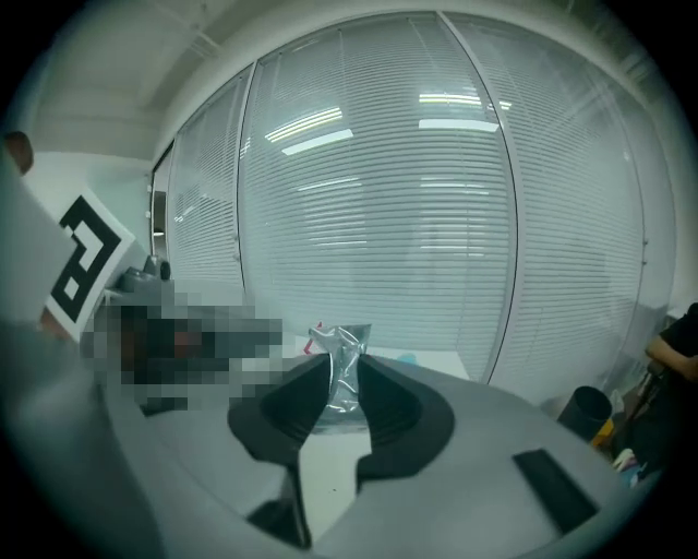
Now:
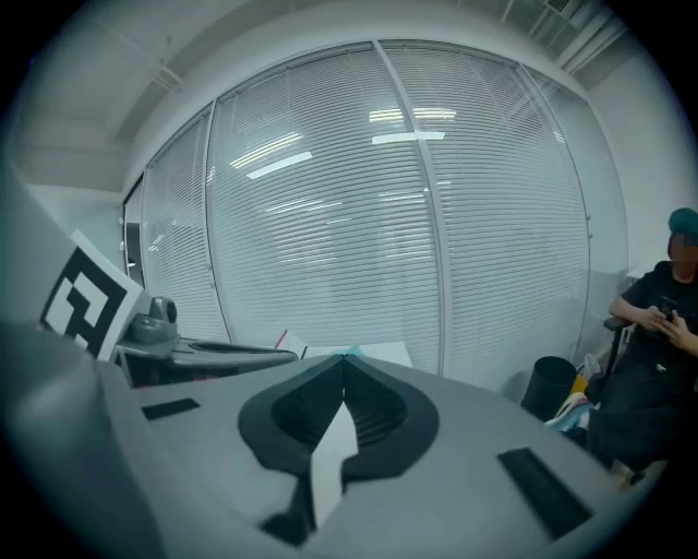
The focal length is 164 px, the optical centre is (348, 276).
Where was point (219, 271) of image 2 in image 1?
[246, 248]
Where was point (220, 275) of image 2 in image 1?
[247, 253]
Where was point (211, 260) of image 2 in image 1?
[238, 235]
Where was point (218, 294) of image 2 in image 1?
[245, 270]
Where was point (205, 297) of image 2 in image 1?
[230, 272]
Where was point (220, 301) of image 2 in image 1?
[246, 279]
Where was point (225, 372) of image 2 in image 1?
on the gripper
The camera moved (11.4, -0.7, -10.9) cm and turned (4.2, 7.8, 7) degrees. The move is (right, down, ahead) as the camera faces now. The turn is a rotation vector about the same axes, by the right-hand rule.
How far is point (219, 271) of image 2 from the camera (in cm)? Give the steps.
In image 1: (246, 248)
Lens distortion: too large to triangulate
Depth ≈ 72.9 cm
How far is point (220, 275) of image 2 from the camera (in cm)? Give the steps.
In image 1: (247, 253)
Lens distortion: too large to triangulate
Depth ≈ 73.2 cm
